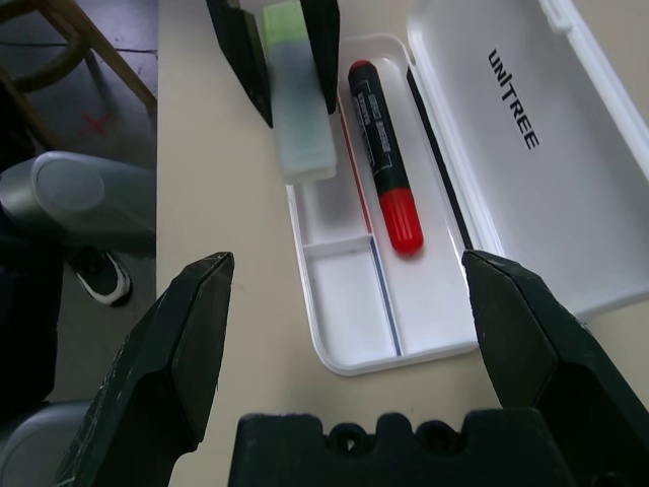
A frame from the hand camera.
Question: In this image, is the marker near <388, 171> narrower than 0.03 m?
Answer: Yes

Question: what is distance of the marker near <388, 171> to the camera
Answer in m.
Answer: 0.209 m

